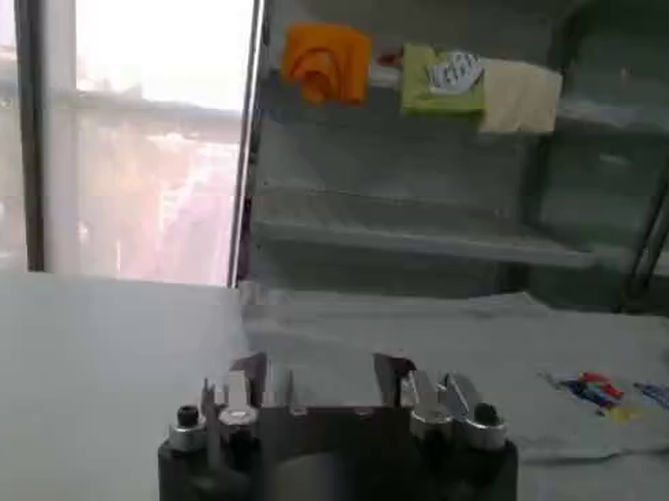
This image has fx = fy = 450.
From the camera, how far is the point at column 364, row 279, in m? Roughly is fine. 1.5
From the camera, how far is the point at column 438, row 98, in m? Roughly is fine. 1.0
From the camera, how far is the point at column 112, row 142, in m? Roughly is fine. 1.5
From the camera, how far is the point at column 502, row 253, in m? Roughly is fine. 1.2
From the camera, how far is the point at column 32, row 61, in m? Roughly is fine. 1.3
